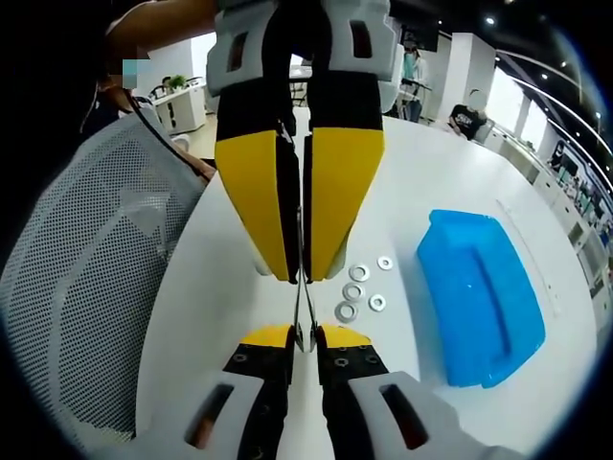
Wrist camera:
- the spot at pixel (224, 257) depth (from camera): 7.4 in
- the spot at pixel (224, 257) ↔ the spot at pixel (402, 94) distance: 89.8 in
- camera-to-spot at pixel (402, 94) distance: 61.8 in
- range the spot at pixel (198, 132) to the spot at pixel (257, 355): 130.9 in
